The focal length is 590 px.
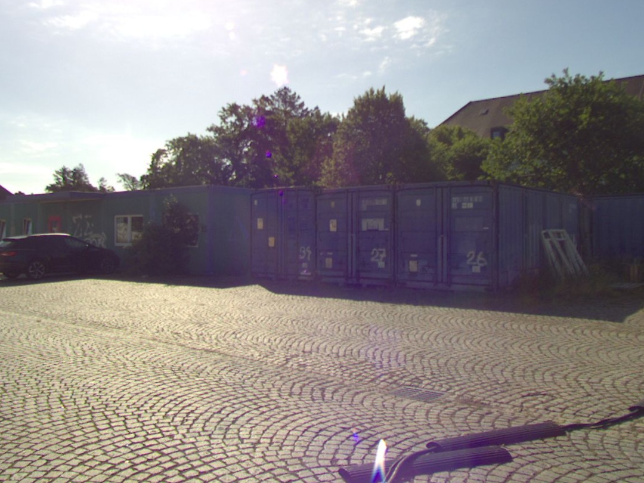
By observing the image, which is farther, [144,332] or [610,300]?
[610,300]

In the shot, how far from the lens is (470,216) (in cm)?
1380

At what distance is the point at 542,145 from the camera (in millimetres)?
30519

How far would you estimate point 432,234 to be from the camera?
14.4 meters

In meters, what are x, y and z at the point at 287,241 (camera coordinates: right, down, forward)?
(-1.03, 0.00, 17.12)

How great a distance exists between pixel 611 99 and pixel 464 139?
1269 inches

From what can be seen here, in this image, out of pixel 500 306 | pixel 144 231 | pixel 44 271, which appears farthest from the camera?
pixel 144 231

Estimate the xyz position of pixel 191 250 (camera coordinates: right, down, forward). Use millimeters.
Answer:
(-4550, 306, 20344)

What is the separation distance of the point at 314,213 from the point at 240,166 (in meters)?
38.1

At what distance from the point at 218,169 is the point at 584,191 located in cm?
3059

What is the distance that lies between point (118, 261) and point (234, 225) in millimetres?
5289

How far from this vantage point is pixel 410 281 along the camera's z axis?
579 inches

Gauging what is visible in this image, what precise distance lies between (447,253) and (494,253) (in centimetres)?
110

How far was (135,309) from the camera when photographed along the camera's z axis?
42.0 ft

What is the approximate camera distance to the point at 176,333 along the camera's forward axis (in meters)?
9.92

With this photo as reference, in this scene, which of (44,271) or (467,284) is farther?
(44,271)

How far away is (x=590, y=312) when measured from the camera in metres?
11.8

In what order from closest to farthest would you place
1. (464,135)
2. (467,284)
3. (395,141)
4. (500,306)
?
(500,306) < (467,284) < (395,141) < (464,135)

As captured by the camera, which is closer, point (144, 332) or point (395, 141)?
point (144, 332)

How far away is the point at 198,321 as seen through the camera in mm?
10998

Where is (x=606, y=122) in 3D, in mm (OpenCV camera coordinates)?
(14215, -5832, 30653)

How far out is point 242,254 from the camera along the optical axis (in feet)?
68.5

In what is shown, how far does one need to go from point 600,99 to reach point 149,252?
74.4 feet
